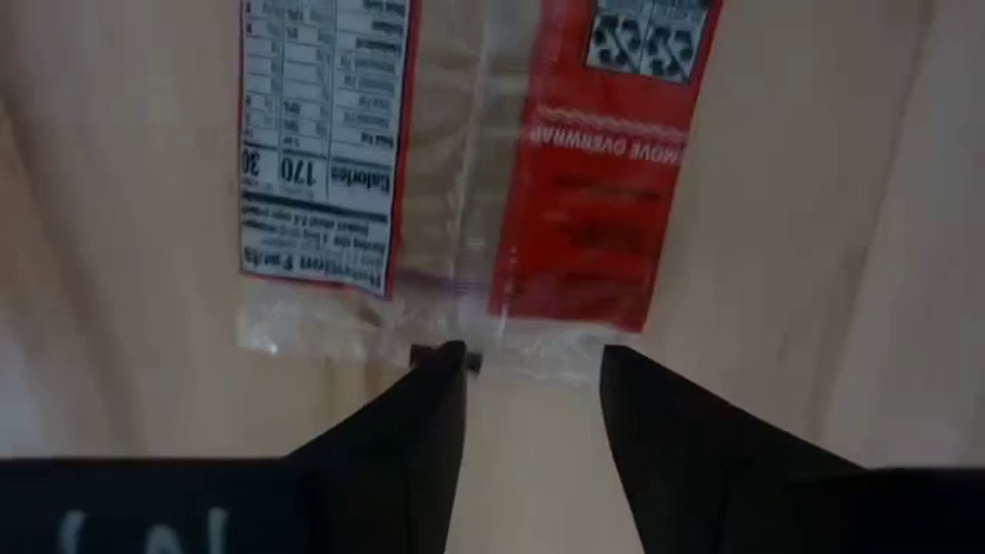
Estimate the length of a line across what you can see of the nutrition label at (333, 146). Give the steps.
Physical span ≈ 3.5 cm
Edges: (242, 145), (400, 147)
Span in the image = √((400 - 242)² + (147 - 145)²) = 158 px
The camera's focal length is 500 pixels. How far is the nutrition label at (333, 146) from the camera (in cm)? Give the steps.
Depth = focal length · physical span / span in the image = 500 · 3.5 / 158 = 11.1 cm
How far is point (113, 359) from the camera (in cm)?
13.2
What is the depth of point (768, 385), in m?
0.14
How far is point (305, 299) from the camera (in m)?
0.13
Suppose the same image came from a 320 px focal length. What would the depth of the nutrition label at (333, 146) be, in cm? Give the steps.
Depth = focal length · physical span / span in the image = 320 · 3.5 / 158 = 7.1 cm
